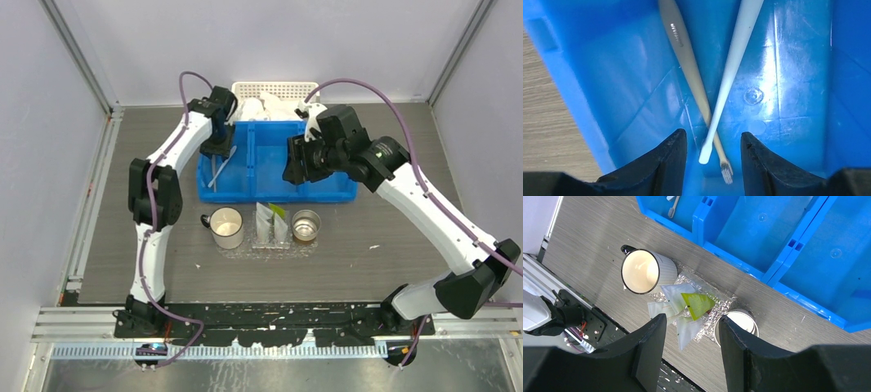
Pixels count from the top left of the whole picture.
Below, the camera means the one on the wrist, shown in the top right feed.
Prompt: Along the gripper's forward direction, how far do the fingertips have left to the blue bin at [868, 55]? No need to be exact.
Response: About 2 cm.

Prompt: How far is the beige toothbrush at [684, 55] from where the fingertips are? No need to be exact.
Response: About 7 cm.

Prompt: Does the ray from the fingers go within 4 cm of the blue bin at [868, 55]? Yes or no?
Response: No.

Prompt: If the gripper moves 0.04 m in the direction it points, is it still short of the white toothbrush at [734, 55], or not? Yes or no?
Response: Yes.

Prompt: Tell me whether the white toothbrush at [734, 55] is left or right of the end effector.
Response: Right.

